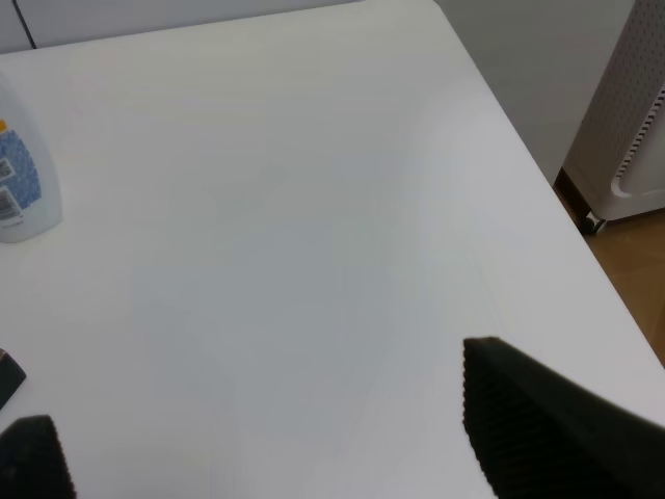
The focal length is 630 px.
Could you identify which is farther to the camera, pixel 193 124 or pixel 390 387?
pixel 193 124

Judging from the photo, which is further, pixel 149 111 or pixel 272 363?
pixel 149 111

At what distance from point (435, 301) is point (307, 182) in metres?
0.149

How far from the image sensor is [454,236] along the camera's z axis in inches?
19.27

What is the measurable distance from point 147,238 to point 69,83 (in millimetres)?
203

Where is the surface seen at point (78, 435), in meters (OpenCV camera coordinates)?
(-0.150, 0.108, 0.375)

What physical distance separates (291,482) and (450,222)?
0.236 metres

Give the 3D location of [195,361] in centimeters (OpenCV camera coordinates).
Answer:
(-9.0, 7.2, 41.0)

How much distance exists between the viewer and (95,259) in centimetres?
45.7

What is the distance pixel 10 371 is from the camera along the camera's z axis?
14.94 inches

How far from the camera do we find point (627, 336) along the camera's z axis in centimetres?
43.8

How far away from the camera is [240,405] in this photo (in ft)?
1.286

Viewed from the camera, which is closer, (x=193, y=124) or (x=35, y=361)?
(x=35, y=361)

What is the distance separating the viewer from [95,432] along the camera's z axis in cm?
37.7

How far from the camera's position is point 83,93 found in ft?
1.868

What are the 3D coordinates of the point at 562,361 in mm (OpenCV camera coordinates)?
(151, 73, 422)

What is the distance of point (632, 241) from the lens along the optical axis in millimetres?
1425

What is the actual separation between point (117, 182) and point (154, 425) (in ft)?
0.694

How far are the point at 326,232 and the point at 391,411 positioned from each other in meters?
0.152

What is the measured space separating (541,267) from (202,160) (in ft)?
0.931

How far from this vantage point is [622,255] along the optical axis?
1.398 meters
